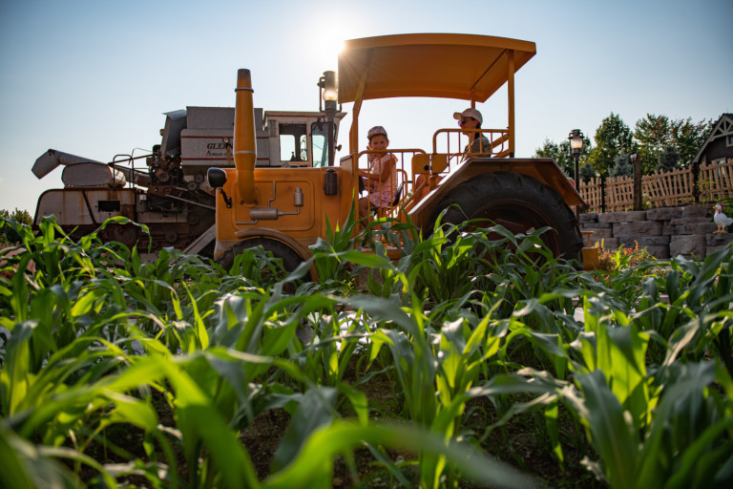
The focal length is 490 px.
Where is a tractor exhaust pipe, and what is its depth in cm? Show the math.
Location: (244, 138)
Opposite edges: (242, 69), (246, 202)
Size in pixels = sqrt((246 - 242)^2 + (202 - 69)^2) = 133 px
True size: about 131.2 cm
Depth = focal length * true size / size in pixels = 490 * 131.2 / 133 = 483.4 cm
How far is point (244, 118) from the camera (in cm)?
470.9
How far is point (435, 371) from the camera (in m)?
1.805
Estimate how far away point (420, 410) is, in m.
1.806
